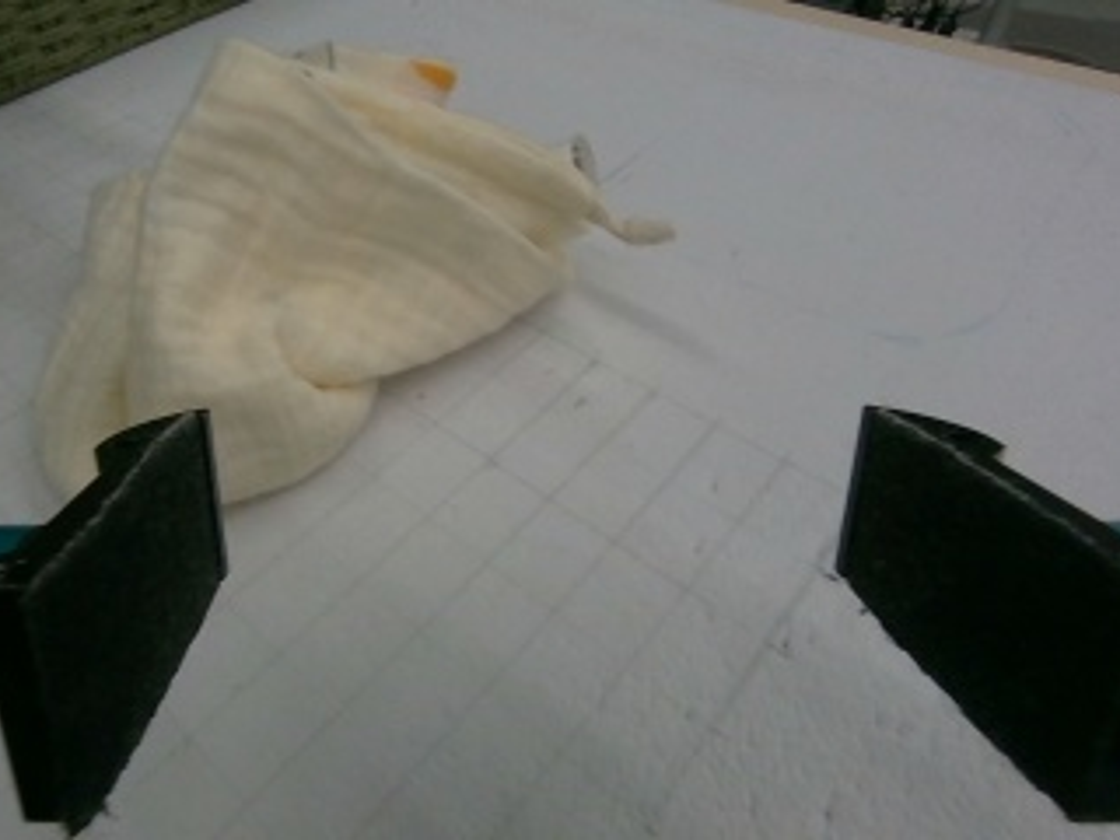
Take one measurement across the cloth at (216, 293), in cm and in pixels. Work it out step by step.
Actual size ≈ 14.4 cm
Edges: (39, 410), (481, 119)
Size in pixels = √((481 - 39)² + (410 - 119)²) = 529 px
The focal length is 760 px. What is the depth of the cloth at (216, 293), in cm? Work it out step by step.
Depth = focal length · actual size / size in pixels = 760 · 14.4 / 529 = 20.7 cm
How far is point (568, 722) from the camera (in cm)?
15.4
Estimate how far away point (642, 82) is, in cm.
33.8
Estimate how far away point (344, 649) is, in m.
0.167
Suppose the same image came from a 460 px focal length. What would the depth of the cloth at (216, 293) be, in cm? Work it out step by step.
Depth = focal length · actual size / size in pixels = 460 · 14.4 / 529 = 12.5 cm
